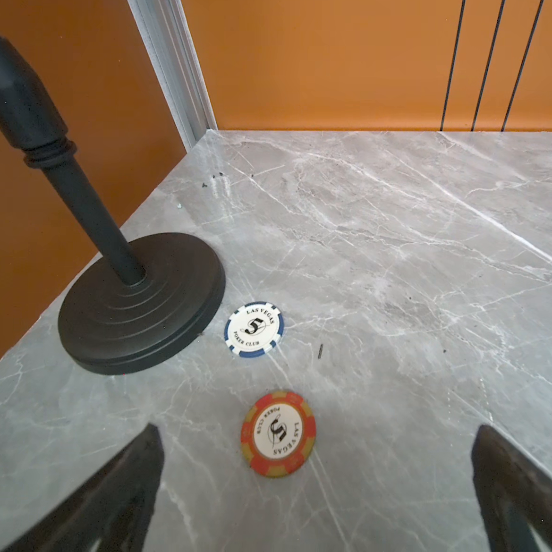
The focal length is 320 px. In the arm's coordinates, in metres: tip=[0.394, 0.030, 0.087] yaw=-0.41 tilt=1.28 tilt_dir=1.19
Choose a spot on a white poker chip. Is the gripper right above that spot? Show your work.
White poker chip: pixel (253, 329)
Spot straight below the gripper: (331, 505)
Gap right in the image ≈ -0.051 m
Gap up in the image ≈ 0.091 m
Image right, in the arm's axes = (cos(yaw), sin(yaw)) = (cos(-0.41), sin(-0.41)) = (0.917, -0.399)
Image up, in the arm's axes = (-sin(yaw), cos(yaw)) = (0.399, 0.917)
Move = gap right · image right + gap up · image up = -0.051 · (0.917, -0.399) + 0.091 · (0.399, 0.917) = (-0.010, 0.104) m
New position = tip + move = (0.394, 0.030) + (-0.010, 0.104) = (0.384, 0.134) m
Distance to move = √((-0.010)² + 0.104²) = 0.104 m
Lined up (within 0.02 m)? 0.104 ≥ 0.02, so no
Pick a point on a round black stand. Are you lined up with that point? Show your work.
Round black stand: pixel (141, 304)
Spot straight below the gripper: (331, 505)
Gap right in the image ≈ -0.126 m
Gap up in the image ≈ 0.104 m
Image right, in the arm's axes = (cos(yaw), sin(yaw)) = (cos(-0.41), sin(-0.41)) = (0.917, -0.399)
Image up, in the arm's axes = (-sin(yaw), cos(yaw)) = (0.399, 0.917)
Move = gap right · image right + gap up · image up = -0.126 · (0.917, -0.399) + 0.104 · (0.399, 0.917) = (-0.074, 0.146) m
New position = tip + move = (0.394, 0.030) + (-0.074, 0.146) = (0.320, 0.176) m
Distance to move = √((-0.074)² + 0.146²) = 0.164 m
Lined up (within 0.02 m)? 0.164 ≥ 0.02, so no
